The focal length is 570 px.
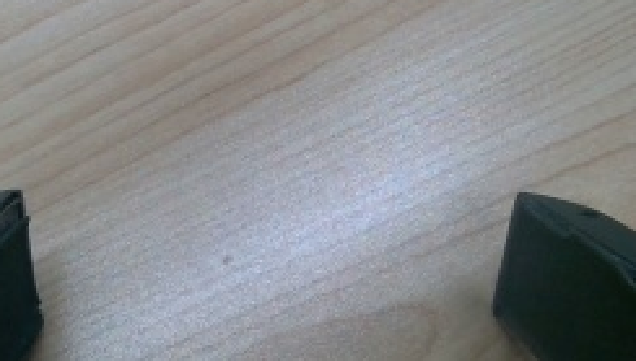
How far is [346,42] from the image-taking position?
137 mm

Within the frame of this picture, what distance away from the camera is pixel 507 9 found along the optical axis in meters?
0.150

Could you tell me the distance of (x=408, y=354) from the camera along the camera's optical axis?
0.105 metres

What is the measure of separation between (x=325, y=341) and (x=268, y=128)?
47 mm

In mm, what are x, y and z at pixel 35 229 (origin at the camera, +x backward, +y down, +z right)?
(-104, 9, -56)

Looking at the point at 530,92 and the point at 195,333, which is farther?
the point at 530,92

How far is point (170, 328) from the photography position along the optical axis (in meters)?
0.100

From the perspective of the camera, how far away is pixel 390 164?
0.123 m

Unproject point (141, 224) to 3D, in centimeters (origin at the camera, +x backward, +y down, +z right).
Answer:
(-10.8, 0.9, -3.5)

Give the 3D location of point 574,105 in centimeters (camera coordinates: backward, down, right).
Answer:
(-13.8, -1.6, 5.7)

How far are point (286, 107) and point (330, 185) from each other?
0.021 meters

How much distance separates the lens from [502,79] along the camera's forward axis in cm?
13.9

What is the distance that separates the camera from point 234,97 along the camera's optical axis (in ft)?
0.410

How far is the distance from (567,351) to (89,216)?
0.085m

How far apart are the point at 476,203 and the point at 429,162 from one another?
0.013 m

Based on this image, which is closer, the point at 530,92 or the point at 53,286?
the point at 53,286

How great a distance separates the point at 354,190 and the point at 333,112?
0.019 metres

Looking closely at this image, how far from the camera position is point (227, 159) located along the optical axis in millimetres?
118

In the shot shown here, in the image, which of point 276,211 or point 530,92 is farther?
point 530,92

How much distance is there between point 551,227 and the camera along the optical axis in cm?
8.1

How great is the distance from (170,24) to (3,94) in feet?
0.134
